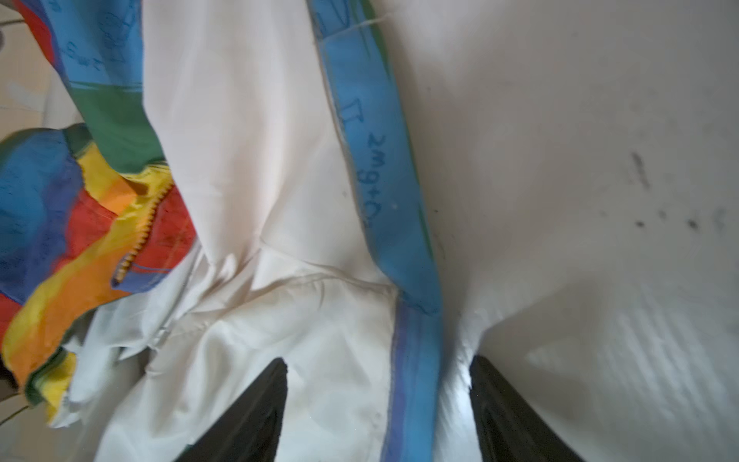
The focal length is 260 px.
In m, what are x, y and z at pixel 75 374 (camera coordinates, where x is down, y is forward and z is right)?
(0.108, 0.200, -0.234)

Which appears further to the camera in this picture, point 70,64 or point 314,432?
point 70,64

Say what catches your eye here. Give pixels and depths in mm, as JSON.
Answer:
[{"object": "blue hem", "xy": [383, 179], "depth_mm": 87}]

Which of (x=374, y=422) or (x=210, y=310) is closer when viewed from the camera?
(x=374, y=422)

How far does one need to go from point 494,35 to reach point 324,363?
0.444 ft

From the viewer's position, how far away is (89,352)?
0.642 ft

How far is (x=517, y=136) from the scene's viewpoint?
0.08 meters

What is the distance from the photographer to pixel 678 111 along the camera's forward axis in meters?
0.07

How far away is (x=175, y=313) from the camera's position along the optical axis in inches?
6.58

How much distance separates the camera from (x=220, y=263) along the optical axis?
0.456 feet

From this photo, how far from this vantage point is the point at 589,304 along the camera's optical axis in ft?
0.26

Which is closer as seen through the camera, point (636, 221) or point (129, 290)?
point (636, 221)

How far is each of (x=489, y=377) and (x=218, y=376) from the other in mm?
137

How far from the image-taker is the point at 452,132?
0.09 metres

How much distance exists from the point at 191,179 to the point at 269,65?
0.213 ft

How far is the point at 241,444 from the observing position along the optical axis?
0.210 feet

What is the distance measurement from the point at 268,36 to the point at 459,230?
0.12 m

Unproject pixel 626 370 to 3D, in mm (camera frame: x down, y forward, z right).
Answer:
(40, 76, 73)
